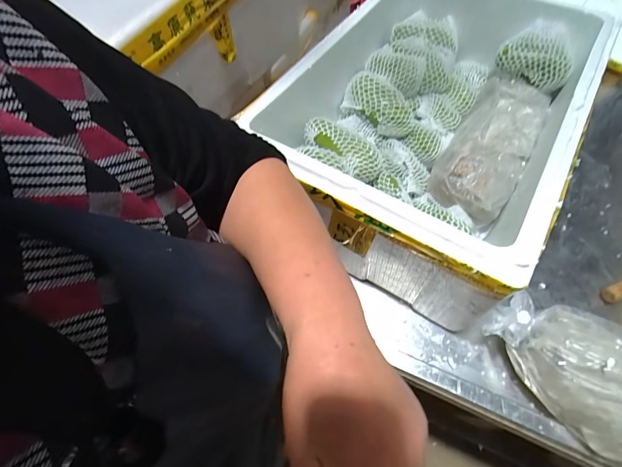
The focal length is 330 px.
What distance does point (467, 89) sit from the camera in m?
0.617

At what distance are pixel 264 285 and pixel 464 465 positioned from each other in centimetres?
112.9

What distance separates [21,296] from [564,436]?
0.527 metres

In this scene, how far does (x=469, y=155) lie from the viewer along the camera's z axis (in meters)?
0.479

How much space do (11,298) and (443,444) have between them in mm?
1209

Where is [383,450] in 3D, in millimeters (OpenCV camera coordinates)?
(33, 98, 148)

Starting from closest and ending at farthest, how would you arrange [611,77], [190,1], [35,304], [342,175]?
[35,304] → [342,175] → [190,1] → [611,77]

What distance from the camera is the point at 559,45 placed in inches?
20.79

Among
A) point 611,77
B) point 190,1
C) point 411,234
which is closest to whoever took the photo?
point 411,234

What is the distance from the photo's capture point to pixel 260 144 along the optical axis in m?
0.315

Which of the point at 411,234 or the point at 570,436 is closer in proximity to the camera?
the point at 411,234

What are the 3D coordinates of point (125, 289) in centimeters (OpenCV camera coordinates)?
(-9.2, 2.8, 17.2)

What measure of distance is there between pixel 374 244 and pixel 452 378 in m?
0.208

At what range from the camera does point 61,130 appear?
6.27 inches

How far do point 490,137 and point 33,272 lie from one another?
55.9cm

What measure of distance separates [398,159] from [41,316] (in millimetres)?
489

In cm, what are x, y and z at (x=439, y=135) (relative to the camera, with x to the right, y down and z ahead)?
(22.9, -17.3, 56.4)

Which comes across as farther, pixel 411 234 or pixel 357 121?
pixel 357 121

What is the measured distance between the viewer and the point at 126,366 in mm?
162

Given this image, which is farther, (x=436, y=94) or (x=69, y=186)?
(x=436, y=94)

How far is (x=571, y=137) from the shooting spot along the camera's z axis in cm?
37.5

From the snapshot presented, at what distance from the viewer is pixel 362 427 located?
15.3 centimetres

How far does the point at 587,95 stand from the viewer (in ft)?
1.342
